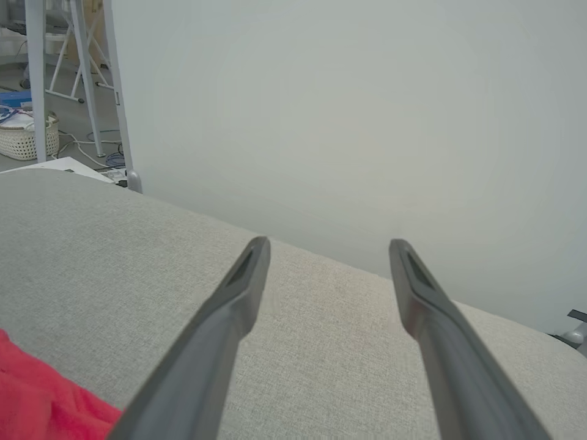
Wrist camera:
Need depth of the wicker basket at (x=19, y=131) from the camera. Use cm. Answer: About 131.1 cm.
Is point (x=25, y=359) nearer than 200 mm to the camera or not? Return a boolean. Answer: false
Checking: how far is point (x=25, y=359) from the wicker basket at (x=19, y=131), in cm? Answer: Roughly 149.4 cm in a straight line.
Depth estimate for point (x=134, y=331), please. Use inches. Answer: Depth: 12.8 in.
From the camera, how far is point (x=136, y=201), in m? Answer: Estimated at 0.557 m.
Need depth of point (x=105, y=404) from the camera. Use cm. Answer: Close to 25.7 cm.
